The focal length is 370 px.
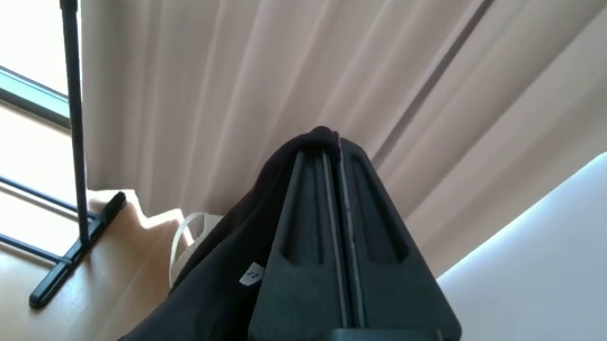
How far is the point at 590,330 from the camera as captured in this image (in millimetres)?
609

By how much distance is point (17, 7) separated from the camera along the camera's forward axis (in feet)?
3.876

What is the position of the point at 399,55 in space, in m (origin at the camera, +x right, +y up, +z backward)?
(0.184, 0.220, -0.693)

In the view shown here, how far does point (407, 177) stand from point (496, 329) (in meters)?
0.389

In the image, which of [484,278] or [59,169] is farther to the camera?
[59,169]

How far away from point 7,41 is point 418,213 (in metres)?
1.509

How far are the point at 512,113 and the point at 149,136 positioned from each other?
859mm

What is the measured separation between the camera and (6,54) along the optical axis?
51.68 inches

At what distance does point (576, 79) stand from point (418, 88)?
283 mm

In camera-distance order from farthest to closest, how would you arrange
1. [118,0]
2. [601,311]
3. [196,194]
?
1. [196,194]
2. [118,0]
3. [601,311]

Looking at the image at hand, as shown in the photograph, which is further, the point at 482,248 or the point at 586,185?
the point at 482,248

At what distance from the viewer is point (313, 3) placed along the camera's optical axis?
708 mm

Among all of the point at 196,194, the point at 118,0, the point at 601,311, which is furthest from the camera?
the point at 196,194

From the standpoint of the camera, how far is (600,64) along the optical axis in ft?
2.109

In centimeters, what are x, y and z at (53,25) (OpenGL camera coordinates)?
(-83.7, 48.6, -119.8)

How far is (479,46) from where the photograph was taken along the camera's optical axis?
0.651 meters

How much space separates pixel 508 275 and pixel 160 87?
0.922 m

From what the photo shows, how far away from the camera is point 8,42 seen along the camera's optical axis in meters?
1.278

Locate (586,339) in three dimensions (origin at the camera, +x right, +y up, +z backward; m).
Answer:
(0.478, -0.286, -0.609)

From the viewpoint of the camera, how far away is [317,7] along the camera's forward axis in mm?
712

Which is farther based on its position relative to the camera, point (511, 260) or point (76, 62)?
point (511, 260)

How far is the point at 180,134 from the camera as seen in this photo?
99.7cm

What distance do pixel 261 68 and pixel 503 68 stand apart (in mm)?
482
